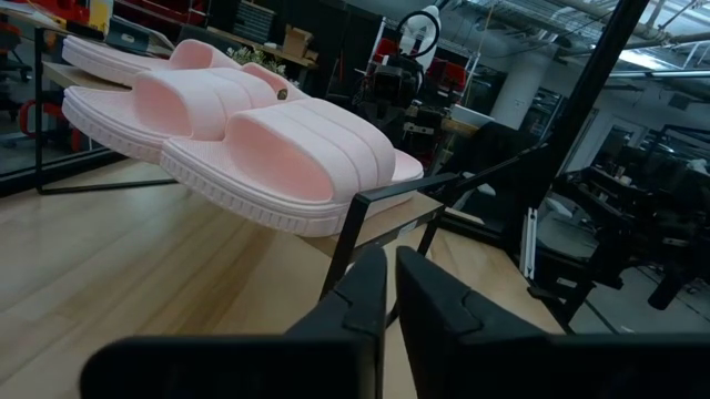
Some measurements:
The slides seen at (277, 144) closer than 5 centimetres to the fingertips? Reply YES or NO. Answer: NO.
